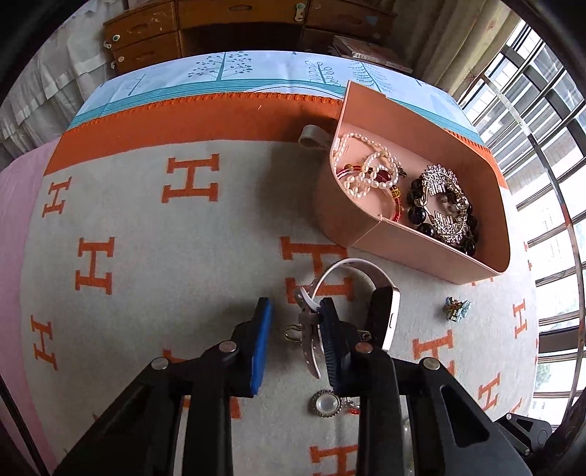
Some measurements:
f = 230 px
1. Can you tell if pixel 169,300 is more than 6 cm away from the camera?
Yes.
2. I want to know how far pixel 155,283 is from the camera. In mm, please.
Depth: 129 mm.
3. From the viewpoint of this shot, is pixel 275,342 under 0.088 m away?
No.
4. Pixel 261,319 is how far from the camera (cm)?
About 9.7 cm.
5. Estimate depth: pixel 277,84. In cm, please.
About 20.6 cm.
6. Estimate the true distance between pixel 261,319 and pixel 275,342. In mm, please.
They're about 42 mm apart.
